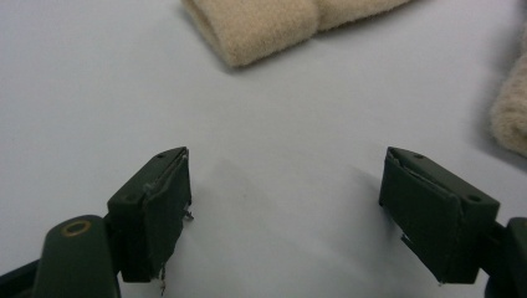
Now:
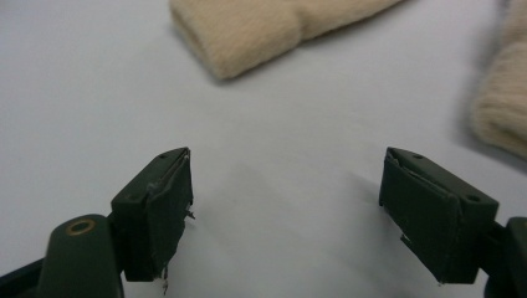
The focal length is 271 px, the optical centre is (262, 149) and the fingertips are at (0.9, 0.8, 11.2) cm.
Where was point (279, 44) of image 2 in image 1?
[294, 32]
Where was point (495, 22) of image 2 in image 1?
[515, 24]
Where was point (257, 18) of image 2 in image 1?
[274, 3]
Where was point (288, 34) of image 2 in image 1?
[305, 23]
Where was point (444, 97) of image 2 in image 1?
[461, 98]
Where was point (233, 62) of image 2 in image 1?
[246, 49]
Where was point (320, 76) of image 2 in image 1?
[335, 69]
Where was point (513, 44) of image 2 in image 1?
out of view
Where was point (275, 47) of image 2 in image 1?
[290, 36]
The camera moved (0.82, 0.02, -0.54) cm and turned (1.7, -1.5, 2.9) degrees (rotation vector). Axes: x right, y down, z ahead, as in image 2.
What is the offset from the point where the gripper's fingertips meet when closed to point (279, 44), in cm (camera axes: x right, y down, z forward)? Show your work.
Same point in image 1: (294, 32)
Lens distortion: small
Corrected for the turn = (294, 32) rotated by (-1.7, 1.5, -2.9) degrees = (295, 39)
Parallax in x = 295 − 279 = 16 px
Pixels from centre = 295 − 262 = 33 px
Depth = (focal length × move right − pixels from centre × move ahead) ÷ parallax = (271 × 0.82 − 33 × (-0.54)) ÷ 16 = (222.22 − (-17.82)) ÷ 16 = 240.04 ÷ 16 = 15.0 cm
Right of the camera = (x − centre x) × depth ÷ focal length = (279 − 262) × 15.0 ÷ 271 = 0.9 cm
Down from the camera = (y − centre y) × depth ÷ focal length = (44 − 149) × 15.0 ÷ 271 = -5.8 cm
From the fingertips = (right, down, depth) − fingertips = (0.9, -5.8, 15.0) − (0.9, 0.8, 11.2) = (0.0, -6.6, 3.8) cm
Is that point where the fingertips would close? no
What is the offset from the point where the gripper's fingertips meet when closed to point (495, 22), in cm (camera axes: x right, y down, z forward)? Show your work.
Same point in image 1: (515, 24)
Lens distortion: small
Corrected for the turn = (515, 24) rotated by (-1.7, 1.5, -2.9) degrees = (518, 18)
Parallax in x = 518 − 495 = 23 px
Pixels from centre = 518 − 262 = 256 px
Depth = (focal length × move right − pixels from centre × move ahead) ÷ parallax = (271 × 0.82 − 256 × (-0.54)) ÷ 23 = (222.22 − (-138.24)) ÷ 23 = 360.46 ÷ 23 = 15.7 cm
Right of the camera ≈ 13.6 cm
Down from the camera ≈ -7.5 cm
From the fingertips = (right, down, depth) − fingertips = (13.6, -7.5, 15.7) − (0.9, 0.8, 11.2) = (12.7, -8.3, 4.5) cm
Is that point where the fingertips would close? no
